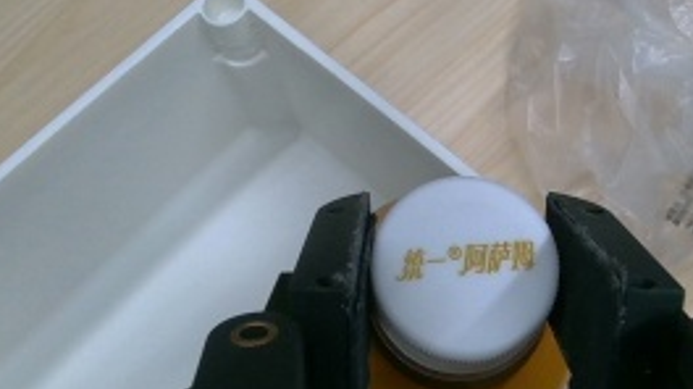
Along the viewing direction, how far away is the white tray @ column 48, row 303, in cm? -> 24.6
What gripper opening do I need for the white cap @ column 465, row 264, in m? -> 0.028
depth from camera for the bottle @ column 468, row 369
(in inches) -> 3.3
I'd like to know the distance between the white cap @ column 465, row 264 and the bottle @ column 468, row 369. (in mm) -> 15
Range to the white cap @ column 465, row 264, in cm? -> 8.7
